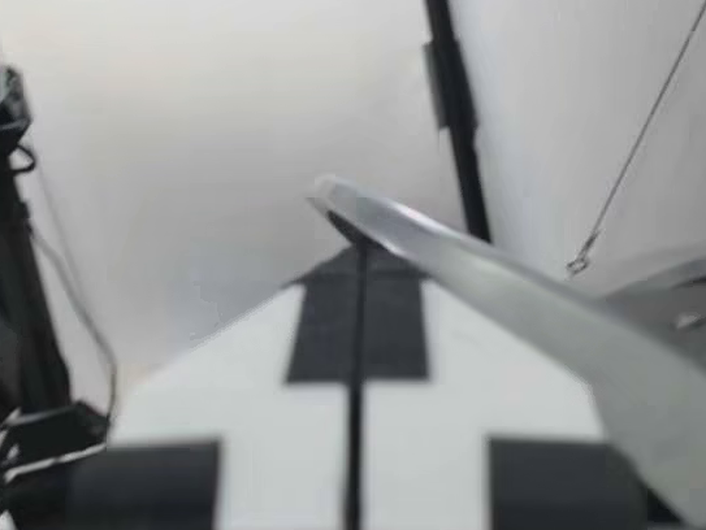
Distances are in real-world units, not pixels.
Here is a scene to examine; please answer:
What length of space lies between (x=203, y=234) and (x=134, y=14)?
0.21m

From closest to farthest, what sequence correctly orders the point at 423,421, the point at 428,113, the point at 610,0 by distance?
the point at 423,421
the point at 610,0
the point at 428,113

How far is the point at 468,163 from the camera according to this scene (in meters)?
0.72

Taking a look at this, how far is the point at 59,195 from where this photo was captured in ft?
2.73

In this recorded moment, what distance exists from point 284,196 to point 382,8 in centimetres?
19.8

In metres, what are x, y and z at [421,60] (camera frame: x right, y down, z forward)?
(0.061, -0.181, 0.735)

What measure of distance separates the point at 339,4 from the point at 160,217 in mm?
273

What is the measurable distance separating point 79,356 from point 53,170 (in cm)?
20.7

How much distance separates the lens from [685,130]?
0.49 meters

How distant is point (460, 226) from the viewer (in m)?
0.79

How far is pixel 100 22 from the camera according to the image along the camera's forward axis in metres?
0.76

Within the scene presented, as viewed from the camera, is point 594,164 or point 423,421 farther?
point 594,164

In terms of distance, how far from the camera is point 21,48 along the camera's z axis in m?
0.78

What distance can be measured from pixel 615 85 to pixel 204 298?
1.576 ft

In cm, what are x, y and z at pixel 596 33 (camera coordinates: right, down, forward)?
(15.3, -14.6, 52.3)

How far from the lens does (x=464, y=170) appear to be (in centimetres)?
72.6

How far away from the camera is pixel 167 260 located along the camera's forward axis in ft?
2.76

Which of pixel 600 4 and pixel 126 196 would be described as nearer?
pixel 600 4

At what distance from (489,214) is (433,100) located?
11.3 cm

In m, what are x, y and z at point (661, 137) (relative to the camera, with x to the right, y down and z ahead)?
(0.189, -0.079, 0.510)

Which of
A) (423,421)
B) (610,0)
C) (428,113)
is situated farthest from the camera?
(428,113)

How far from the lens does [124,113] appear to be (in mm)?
790

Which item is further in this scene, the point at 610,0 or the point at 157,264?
the point at 157,264
